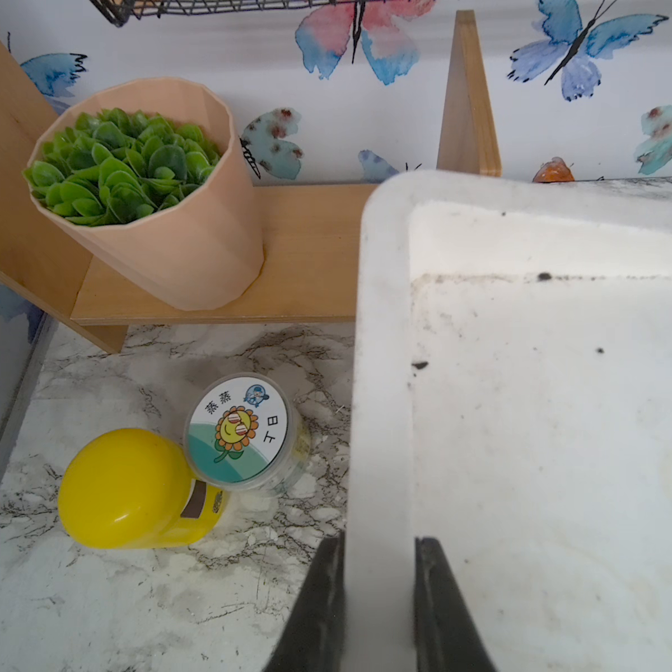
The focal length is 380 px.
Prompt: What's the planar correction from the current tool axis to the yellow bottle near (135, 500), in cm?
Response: Go 15 cm to the left and 10 cm down.

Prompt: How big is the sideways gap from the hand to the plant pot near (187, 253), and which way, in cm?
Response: From here, 12 cm to the left.

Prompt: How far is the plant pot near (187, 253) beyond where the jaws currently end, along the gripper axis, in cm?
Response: 19 cm in the pointing direction.

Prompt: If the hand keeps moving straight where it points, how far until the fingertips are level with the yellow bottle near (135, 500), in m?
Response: Something like 0.11 m.

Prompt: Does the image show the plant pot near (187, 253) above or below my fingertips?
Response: In the image, the plant pot near (187, 253) is above the fingertips.

